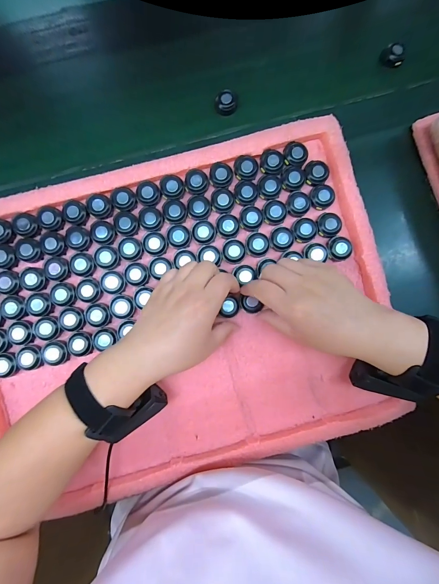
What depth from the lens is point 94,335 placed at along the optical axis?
0.32 meters

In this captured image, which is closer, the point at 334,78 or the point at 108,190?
the point at 108,190

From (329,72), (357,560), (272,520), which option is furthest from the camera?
(329,72)

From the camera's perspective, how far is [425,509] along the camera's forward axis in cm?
57.5

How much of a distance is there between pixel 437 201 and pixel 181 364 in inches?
15.06

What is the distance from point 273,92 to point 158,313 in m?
0.36

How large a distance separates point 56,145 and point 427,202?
52.1cm

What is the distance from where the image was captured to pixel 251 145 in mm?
326

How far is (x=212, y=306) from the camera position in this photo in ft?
0.82

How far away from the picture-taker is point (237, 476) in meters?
0.28

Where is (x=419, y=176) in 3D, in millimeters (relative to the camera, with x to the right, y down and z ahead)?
(269, -156, 357)

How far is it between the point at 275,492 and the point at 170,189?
1.113 feet

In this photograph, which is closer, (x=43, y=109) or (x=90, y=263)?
(x=90, y=263)

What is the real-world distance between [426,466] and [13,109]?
979 mm

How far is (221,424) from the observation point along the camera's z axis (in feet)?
1.08

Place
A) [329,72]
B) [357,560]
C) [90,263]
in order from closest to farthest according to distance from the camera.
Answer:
[357,560], [90,263], [329,72]

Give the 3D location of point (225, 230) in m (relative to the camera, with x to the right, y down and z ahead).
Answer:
(0.008, -0.075, 0.324)

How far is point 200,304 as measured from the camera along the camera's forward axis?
0.808 ft

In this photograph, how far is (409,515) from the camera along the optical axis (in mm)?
643

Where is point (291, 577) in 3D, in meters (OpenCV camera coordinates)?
(0.052, 0.207, 0.192)

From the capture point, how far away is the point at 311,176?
32.7 centimetres

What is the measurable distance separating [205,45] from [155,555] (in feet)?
1.96

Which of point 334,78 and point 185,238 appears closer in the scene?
point 185,238
